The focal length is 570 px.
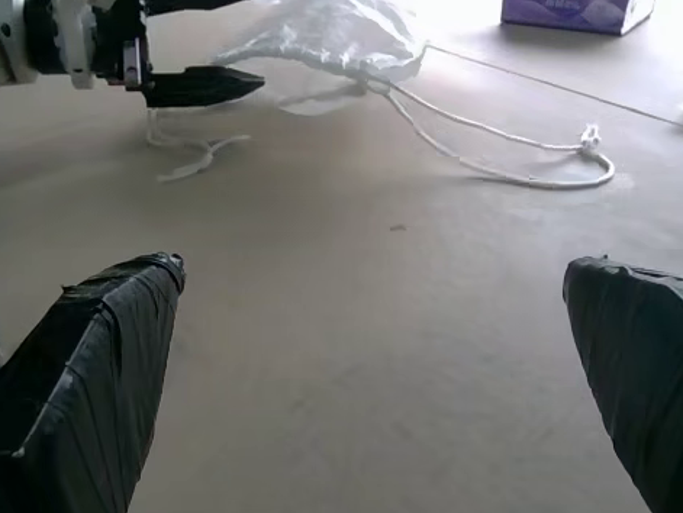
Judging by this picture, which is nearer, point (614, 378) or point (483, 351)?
point (614, 378)

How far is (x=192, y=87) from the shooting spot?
36.8cm

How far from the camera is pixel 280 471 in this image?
0.184 metres

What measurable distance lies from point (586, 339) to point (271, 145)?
0.295 m

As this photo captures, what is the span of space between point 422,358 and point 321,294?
2.15 inches

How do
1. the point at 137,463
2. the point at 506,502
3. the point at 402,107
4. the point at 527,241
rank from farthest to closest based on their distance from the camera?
the point at 402,107 → the point at 527,241 → the point at 506,502 → the point at 137,463

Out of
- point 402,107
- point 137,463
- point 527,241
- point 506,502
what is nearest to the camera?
point 137,463

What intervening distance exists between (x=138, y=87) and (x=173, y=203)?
0.291 feet

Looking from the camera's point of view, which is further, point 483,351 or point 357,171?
point 357,171

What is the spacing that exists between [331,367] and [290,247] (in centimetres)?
8.0

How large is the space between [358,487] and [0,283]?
0.194 metres

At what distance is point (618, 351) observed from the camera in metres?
0.087

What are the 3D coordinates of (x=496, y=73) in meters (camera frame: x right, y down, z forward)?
(0.125, -0.148, 0.462)

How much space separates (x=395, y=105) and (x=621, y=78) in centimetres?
17.9

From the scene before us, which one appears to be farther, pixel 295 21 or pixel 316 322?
pixel 295 21

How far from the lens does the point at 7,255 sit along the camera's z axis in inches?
10.93

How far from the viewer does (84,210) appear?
0.308 meters

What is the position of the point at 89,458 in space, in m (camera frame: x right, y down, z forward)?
(-0.028, 0.023, 0.064)

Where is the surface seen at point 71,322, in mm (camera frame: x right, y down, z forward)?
(-33, 8, 69)

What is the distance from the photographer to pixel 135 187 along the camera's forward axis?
1.071 feet

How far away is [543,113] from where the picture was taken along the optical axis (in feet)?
1.276

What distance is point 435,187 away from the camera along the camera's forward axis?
1.042 feet

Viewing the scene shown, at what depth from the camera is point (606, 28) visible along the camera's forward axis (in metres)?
0.523
